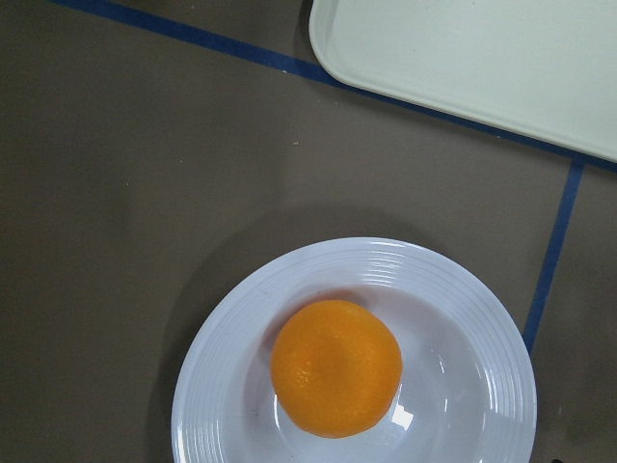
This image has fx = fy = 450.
### i need the depth for the orange at pixel column 335, row 366
A) 5.0 inches
B) 9.6 inches
B

### Is the white round plate at pixel column 208, row 386 nearer than 20 inches to the camera or not?
A) Yes
B) No
A

### Could you check if the surface at column 366, row 109 is closer to the camera than 4.7 inches?
A) Yes
B) No
B

### What's the z-distance of the surface at column 544, row 243 from the camera?
A) 12.2 inches
B) 8.2 inches
C) 18.2 inches
D) 5.5 inches
A

### please estimate depth for the surface at column 435, row 262
A) 10.5 inches
B) 6.9 inches
A

### Work out how far the surface at column 351, row 380 is from the camera's viewpoint.
A) 6.7 inches
B) 13.6 inches
C) 19.4 inches
D) 9.6 inches
D

### What distance separates the surface at column 366, row 109 from the orange at pixel column 335, row 366?
A) 9.9 inches
B) 4.2 inches
C) 15.2 inches
D) 6.4 inches
D

### Under 6.4 inches from the camera, the surface at column 510, row 355?
A) No
B) Yes
A

